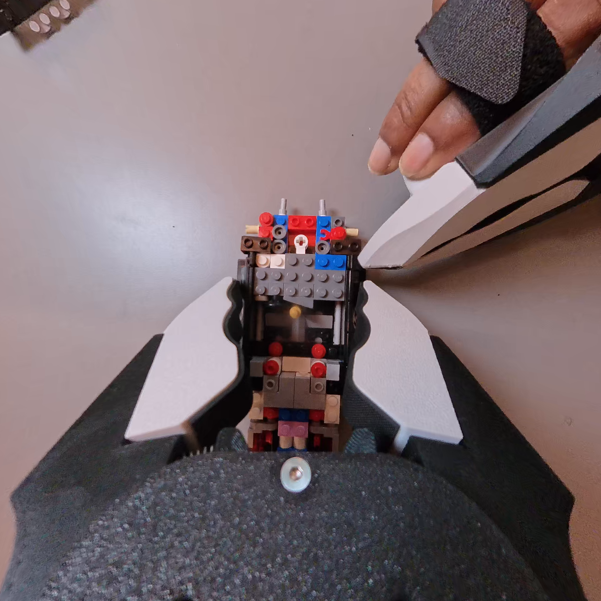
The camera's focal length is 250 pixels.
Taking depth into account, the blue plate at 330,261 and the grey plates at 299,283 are 20 millimetres apart.
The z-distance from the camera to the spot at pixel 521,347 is 149 millimetres.
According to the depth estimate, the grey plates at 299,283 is 132 millimetres from the camera.
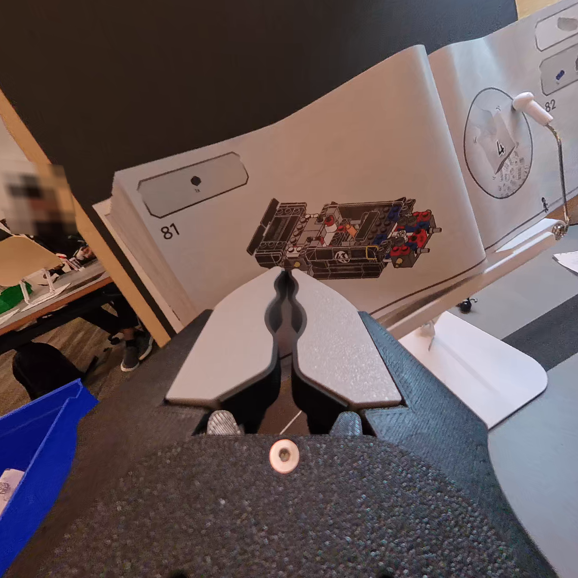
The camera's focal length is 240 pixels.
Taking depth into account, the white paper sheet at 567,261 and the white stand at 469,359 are 218 millimetres apart.
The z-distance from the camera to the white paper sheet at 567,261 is 329 millimetres.
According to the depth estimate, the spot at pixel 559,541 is 163 millimetres from the camera.
